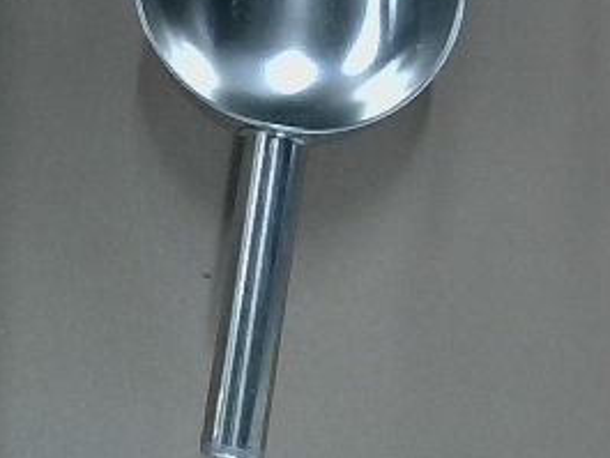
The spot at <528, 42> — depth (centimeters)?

36.3 cm, roughly.

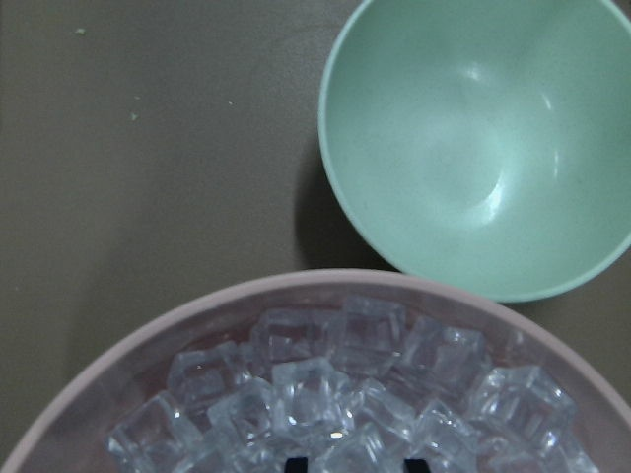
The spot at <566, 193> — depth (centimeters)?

20.4 cm, roughly.

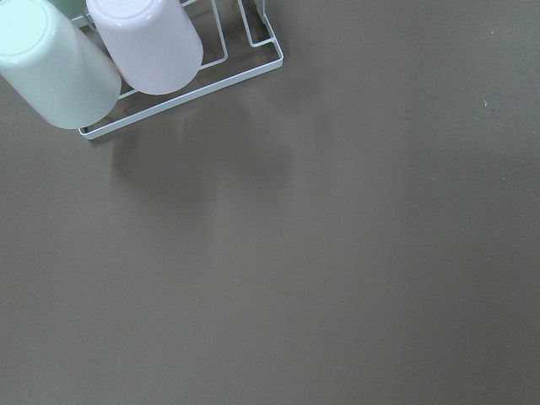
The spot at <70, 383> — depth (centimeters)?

37.8 cm, roughly.

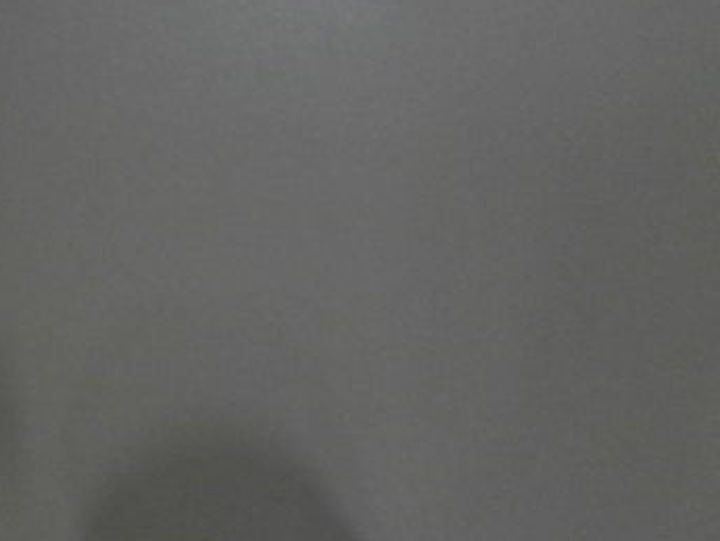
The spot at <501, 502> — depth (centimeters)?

29.9 cm, roughly.

